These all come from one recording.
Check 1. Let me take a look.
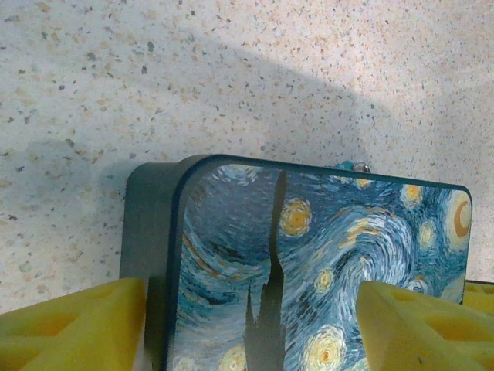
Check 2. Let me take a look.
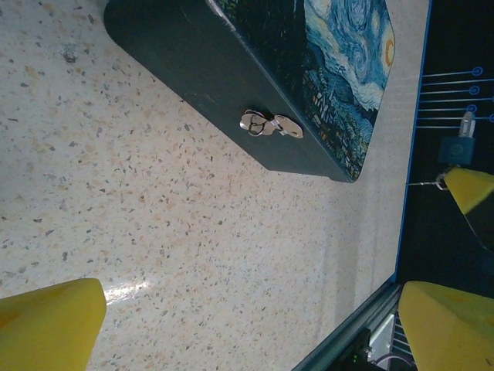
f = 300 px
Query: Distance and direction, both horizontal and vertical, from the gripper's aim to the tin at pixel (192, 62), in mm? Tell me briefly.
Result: Shift it 28mm to the left and 60mm up.
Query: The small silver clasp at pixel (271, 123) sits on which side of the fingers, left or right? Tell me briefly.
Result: Going by the photo, right.
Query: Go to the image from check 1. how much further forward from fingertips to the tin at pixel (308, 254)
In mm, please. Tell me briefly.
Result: The tin at pixel (308, 254) is 11mm ahead.
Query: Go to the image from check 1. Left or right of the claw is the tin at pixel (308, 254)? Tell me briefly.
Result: Pretty sure it's right.
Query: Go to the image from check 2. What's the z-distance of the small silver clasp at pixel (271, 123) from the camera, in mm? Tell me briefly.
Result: I'd estimate 164mm.
